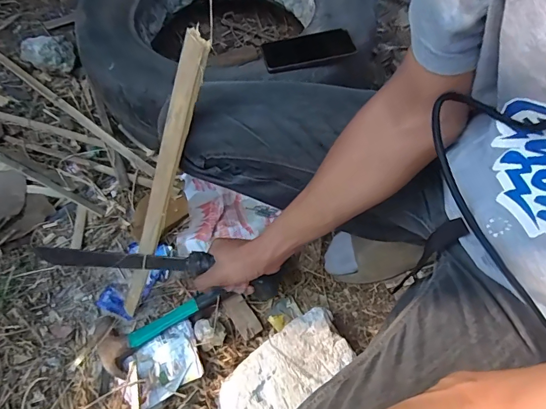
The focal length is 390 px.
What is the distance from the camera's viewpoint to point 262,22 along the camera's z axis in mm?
1059

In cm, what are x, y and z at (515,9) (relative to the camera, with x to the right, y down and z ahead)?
(13.5, -10.9, 21.7)

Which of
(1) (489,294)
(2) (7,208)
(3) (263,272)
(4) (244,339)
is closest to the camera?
(1) (489,294)

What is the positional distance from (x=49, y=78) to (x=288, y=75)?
1.994 ft

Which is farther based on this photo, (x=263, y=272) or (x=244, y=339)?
(x=244, y=339)

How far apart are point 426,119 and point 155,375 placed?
1.711 ft

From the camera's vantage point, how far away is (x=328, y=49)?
66.7cm

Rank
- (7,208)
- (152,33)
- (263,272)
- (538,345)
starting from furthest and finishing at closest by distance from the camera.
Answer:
(152,33) → (7,208) → (263,272) → (538,345)

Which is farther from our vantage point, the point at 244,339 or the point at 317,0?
the point at 317,0

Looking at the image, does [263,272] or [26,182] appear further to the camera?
[26,182]

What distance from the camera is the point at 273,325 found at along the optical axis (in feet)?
2.054

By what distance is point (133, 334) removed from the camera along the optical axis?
608 millimetres

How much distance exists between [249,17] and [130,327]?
842mm

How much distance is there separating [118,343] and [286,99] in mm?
449

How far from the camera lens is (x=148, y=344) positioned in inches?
24.14

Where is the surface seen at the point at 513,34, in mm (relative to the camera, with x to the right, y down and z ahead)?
(139, -99, 225)

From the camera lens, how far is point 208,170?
0.475m

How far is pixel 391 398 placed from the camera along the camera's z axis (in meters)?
0.295

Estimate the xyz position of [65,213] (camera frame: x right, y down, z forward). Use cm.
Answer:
(-41.3, 1.8, 77.4)

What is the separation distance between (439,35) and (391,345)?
253 millimetres

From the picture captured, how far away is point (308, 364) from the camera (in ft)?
1.769

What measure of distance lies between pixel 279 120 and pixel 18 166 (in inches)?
24.99

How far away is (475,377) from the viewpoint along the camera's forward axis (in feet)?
0.831
